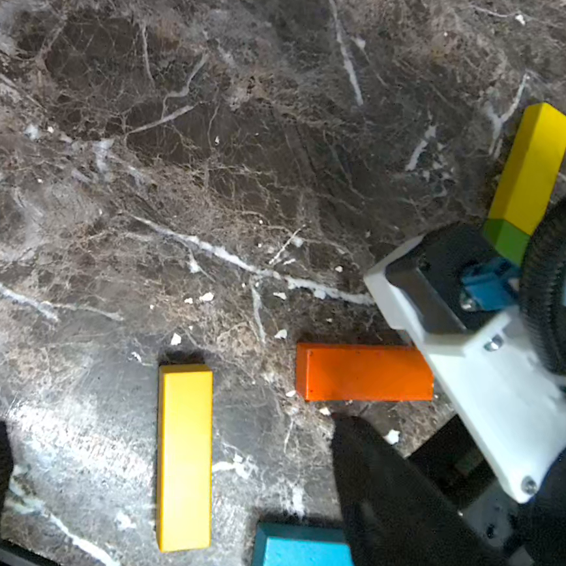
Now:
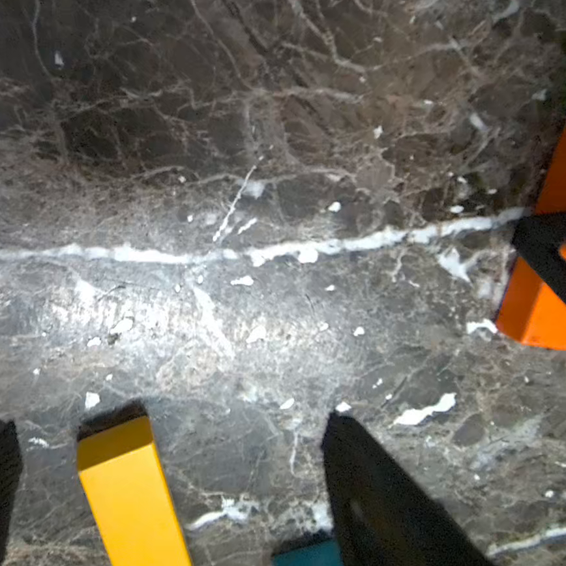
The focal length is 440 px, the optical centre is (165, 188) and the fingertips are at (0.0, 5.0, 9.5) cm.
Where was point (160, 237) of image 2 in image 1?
[241, 250]
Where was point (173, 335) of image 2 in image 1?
[233, 314]
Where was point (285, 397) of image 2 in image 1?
[290, 387]
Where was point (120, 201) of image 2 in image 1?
[226, 222]
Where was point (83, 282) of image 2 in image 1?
[193, 261]
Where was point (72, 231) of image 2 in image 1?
[197, 229]
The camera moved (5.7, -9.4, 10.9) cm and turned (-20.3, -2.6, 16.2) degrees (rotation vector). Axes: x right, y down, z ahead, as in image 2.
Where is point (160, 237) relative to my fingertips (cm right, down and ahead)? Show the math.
In image 1: (241, 250)
Lens distortion: small
Corrected for the turn = (241, 250) rotated by (20.3, 2.6, -16.2) degrees = (256, 66)
Disparity in y = 66 - 237 = -171 px
Pixels from centre = 66 - 188 = -122 px
Depth = (focal length * move down - pixels from centre * move ahead) / disparity = (440 * (-9.4) - (-122) * 10.9) / (-171) = (-4136 - (-1329.8)) / (-171) = -2806.2 / (-171) = 16.4 cm
Right of the camera = (x - centre x) * depth / focal length = (160 - 165) * 16.4 / 440 = -0.2 cm
Down from the camera = (y - centre y) * depth / focal length = (237 - 188) * 16.4 / 440 = 1.8 cm
From the fingertips = (right, down, depth) - fingertips = (-0.2, 1.8, 16.4) - (0.0, 5.0, 9.5) = (-0.2, -3.2, 6.9) cm
Between the fingers? no
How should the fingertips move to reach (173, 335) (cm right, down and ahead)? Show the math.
In image 1: (233, 314)
Lens distortion: small
Corrected for the turn = (233, 314) rotated by (20.3, 2.6, -16.2) degrees = (261, 131)
Disparity in y = 131 - 335 = -204 px
Pixels from centre = 131 - 188 = -57 px
Depth = (focal length * move down - pixels from centre * move ahead) / disparity = (440 * (-9.4) - (-57) * 10.9) / (-204) = (-4136 - (-621.3)) / (-204) = -3514.7 / (-204) = 17.2 cm
Right of the camera ≈ 0.3 cm
Down from the camera ≈ 5.4 cm
From the fingertips = (right, down, depth) - fingertips = (0.3, 5.4, 17.2) - (0.0, 5.0, 9.5) = (0.3, 0.4, 7.7) cm
Between the fingers? no
